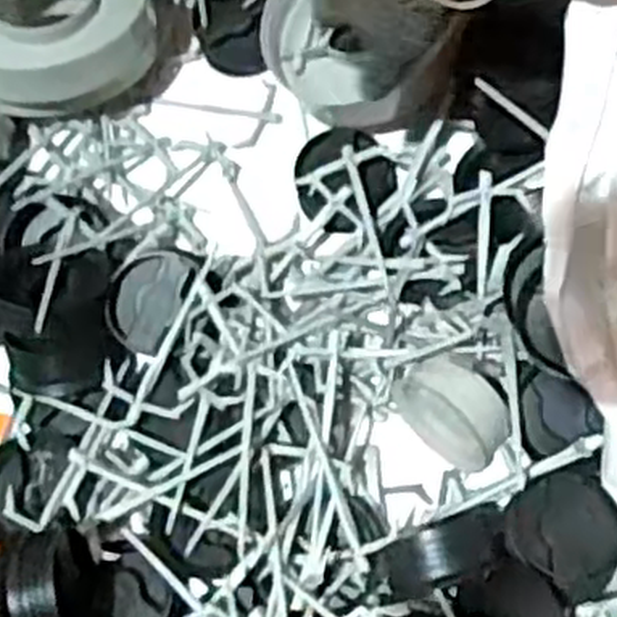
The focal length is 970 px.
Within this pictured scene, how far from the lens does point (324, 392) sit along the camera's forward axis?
0.61 metres

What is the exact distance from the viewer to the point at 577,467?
0.59m

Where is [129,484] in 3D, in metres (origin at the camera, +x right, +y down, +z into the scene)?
(-0.112, 0.111, 0.637)

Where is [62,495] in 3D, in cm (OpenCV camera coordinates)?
(-15.4, 11.7, 63.8)

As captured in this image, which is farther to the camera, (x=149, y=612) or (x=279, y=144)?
(x=279, y=144)

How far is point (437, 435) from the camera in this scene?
2.076 feet

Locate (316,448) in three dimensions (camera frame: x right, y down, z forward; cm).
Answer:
(0.6, 8.6, 60.9)

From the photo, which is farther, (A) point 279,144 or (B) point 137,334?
(A) point 279,144

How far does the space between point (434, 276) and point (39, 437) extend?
0.28 metres

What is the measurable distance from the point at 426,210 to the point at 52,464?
1.001ft

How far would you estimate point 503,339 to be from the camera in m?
0.62

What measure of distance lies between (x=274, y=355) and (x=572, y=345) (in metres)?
0.23

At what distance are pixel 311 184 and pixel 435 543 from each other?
0.27 meters

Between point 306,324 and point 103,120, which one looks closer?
point 306,324

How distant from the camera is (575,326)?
46.9 centimetres

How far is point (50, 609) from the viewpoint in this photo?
1.854ft

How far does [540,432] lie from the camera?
62.1 cm

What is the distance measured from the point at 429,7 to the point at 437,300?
20.3 cm

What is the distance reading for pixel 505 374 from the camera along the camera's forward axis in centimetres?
61.9

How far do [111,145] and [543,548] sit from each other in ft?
1.43

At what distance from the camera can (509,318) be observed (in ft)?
1.98
